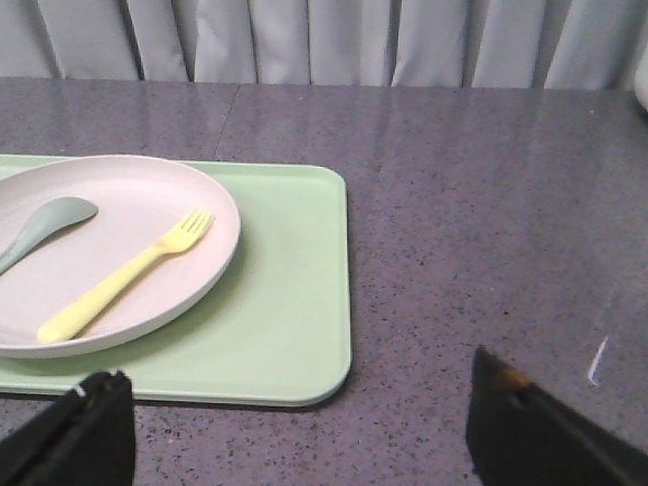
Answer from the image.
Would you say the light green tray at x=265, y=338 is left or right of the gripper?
Left.
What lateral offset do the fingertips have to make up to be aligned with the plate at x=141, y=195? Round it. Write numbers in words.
Left: five inches.
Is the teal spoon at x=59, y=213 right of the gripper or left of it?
Left.
